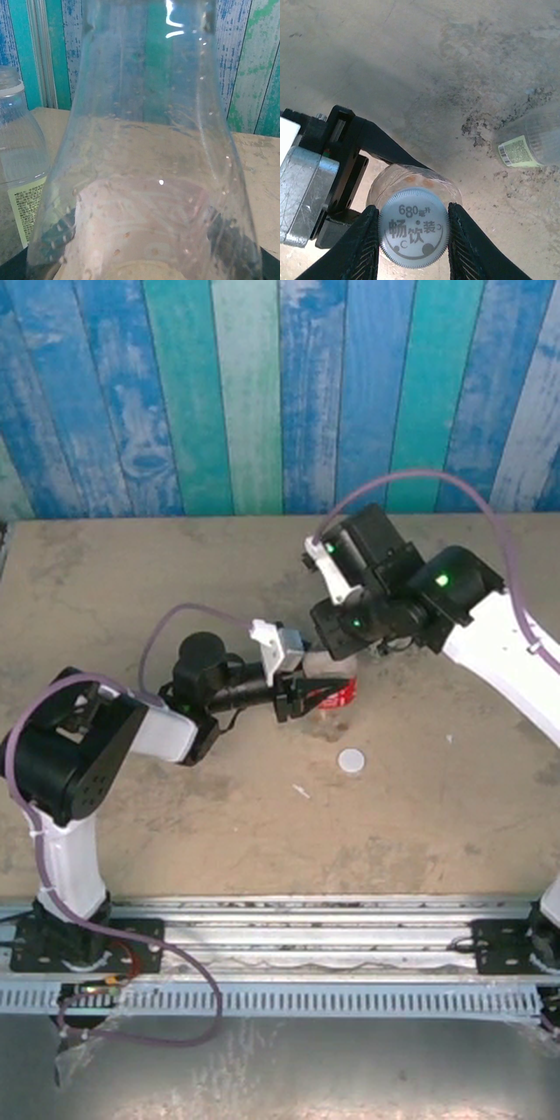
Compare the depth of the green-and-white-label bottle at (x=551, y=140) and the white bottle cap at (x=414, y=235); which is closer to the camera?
white bottle cap
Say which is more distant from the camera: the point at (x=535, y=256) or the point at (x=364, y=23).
point at (x=364, y=23)
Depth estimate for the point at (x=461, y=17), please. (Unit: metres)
0.390
